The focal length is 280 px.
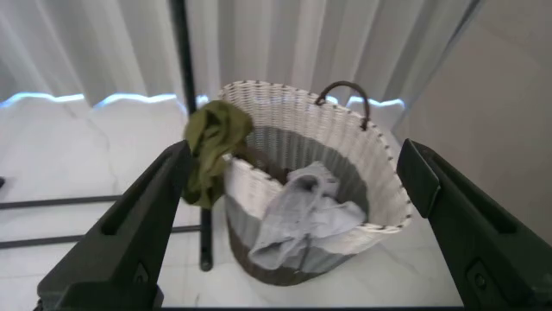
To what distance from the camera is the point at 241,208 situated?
59.0cm

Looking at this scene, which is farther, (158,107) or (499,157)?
(158,107)

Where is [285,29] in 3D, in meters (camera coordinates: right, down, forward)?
(0.050, -0.527, 1.161)

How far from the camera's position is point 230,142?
1.651 ft

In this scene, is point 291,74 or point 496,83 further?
point 291,74

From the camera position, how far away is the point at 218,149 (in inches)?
19.58

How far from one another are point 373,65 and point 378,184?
887mm

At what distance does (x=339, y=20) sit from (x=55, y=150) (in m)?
1.23

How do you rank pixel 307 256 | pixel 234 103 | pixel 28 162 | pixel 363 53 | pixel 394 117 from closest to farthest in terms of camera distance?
pixel 307 256
pixel 234 103
pixel 28 162
pixel 363 53
pixel 394 117

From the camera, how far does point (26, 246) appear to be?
0.81 m

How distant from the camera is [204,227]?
89.4 centimetres

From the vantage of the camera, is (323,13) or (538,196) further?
(323,13)

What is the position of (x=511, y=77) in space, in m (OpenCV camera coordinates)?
(0.744, -0.246, 0.860)

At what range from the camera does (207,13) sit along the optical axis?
107.4 centimetres

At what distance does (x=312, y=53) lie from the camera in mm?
1209

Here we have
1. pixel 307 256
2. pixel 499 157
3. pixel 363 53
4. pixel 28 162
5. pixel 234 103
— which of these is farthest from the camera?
pixel 363 53

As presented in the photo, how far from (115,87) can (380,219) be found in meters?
1.28

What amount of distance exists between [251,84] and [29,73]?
3.763 ft

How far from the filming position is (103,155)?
42.17 inches

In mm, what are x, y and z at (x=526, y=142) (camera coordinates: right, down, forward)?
(746, -40, 809)

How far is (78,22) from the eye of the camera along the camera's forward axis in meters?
1.07

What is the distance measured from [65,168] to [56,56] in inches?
20.53

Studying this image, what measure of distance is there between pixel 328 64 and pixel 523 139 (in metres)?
0.76
